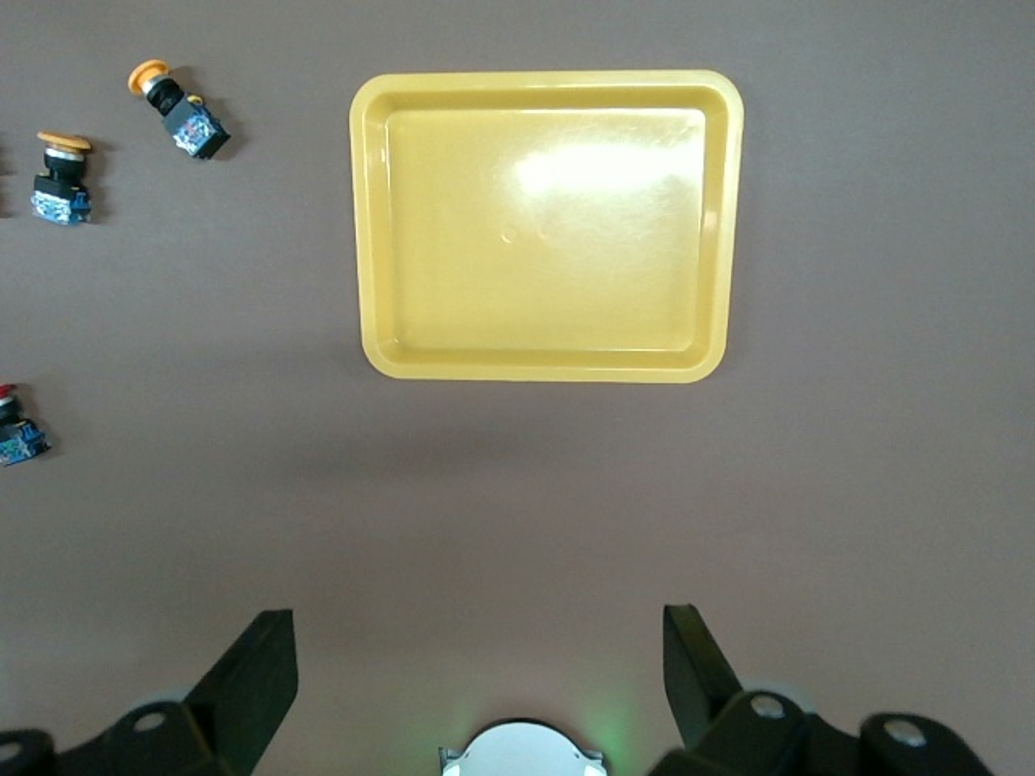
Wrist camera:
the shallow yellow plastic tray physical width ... 33.0 centimeters.
